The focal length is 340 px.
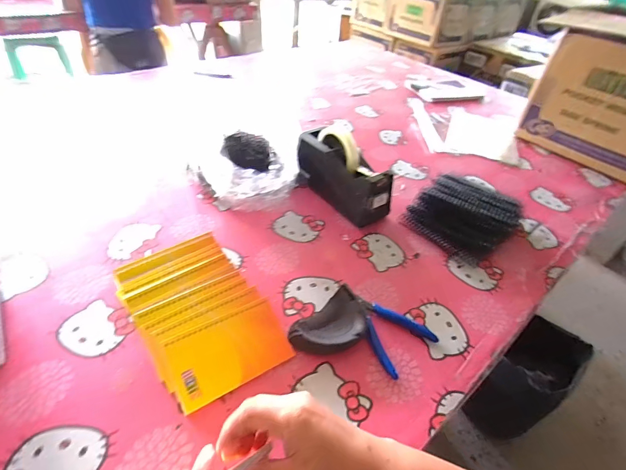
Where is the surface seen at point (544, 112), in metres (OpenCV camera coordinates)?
(0.576, -0.304, 0.857)

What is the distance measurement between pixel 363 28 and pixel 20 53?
219.4 cm

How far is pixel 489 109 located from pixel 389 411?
3.595 feet

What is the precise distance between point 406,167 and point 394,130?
0.207 meters

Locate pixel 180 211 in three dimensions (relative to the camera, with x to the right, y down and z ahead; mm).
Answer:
(-230, -40, 596)

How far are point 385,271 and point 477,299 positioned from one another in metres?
0.137

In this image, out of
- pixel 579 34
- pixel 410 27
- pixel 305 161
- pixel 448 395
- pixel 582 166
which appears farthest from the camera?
pixel 410 27

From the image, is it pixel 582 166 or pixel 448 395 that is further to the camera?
pixel 582 166

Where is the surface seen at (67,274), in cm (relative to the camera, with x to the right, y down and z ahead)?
(-34.4, 5.5, 48.2)

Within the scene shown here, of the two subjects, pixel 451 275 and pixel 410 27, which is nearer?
pixel 451 275

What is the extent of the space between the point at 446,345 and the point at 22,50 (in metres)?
2.819

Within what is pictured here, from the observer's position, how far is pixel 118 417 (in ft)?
1.159

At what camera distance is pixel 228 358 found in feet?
1.285

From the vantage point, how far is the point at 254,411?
0.257 metres

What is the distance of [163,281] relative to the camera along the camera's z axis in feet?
1.395

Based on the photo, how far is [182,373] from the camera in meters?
0.369

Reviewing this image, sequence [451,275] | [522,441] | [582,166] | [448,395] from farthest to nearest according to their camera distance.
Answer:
[522,441]
[582,166]
[451,275]
[448,395]

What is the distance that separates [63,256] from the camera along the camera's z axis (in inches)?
19.94

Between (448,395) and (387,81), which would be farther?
(387,81)

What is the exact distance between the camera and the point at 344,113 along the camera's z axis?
948 mm

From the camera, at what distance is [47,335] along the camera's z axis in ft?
1.346

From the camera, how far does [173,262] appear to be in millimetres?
448

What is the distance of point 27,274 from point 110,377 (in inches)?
8.59
